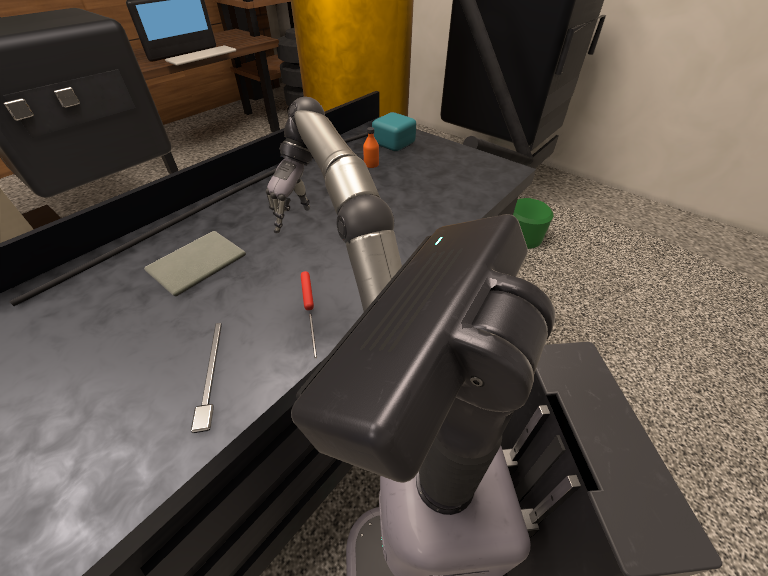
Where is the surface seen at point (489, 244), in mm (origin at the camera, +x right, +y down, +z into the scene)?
(77, -32, 277)

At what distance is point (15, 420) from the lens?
0.733m

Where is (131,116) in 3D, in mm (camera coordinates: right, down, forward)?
(-1398, -949, 2094)

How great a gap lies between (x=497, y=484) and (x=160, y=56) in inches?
135.11

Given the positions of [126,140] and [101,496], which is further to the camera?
[126,140]

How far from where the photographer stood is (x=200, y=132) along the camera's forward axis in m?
3.644

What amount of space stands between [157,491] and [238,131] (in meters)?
3.692

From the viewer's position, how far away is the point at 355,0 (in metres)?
1.732

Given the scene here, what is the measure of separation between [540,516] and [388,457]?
36.2cm

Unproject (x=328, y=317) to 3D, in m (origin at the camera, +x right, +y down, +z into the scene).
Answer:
(-0.135, 0.072, 0.919)

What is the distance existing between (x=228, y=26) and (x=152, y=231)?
323.3cm

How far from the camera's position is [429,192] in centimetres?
131.9

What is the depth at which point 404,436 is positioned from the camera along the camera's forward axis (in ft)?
0.609

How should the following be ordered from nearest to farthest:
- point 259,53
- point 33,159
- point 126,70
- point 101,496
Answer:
point 101,496 < point 33,159 < point 126,70 < point 259,53

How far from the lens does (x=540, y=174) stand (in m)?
3.111

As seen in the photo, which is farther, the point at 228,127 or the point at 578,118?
the point at 228,127

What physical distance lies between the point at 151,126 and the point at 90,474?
7.057 ft

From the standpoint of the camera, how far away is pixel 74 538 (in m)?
0.598

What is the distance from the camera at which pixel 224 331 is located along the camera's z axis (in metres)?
0.887

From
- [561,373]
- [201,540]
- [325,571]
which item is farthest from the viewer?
[325,571]

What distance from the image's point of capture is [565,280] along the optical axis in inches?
87.97

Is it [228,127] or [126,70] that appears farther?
[228,127]

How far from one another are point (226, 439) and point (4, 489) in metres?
0.364
